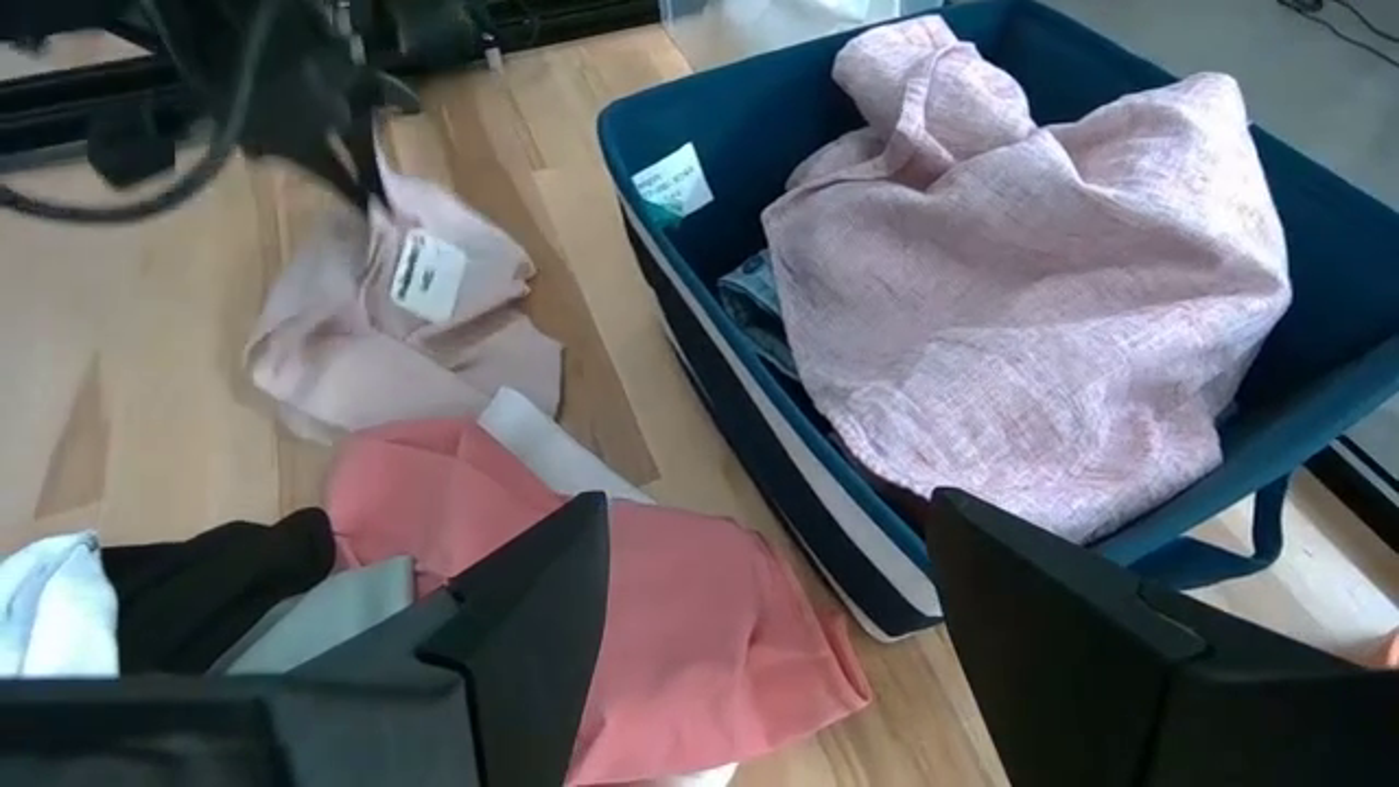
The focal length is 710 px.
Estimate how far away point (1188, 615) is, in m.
0.07
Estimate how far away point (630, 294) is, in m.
0.45
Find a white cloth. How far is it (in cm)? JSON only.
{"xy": [565, 466], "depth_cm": 36.8}
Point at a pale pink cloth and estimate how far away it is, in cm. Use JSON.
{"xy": [1037, 294], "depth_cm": 28.9}
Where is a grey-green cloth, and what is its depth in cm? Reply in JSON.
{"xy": [357, 600], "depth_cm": 30.3}
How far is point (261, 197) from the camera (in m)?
0.51
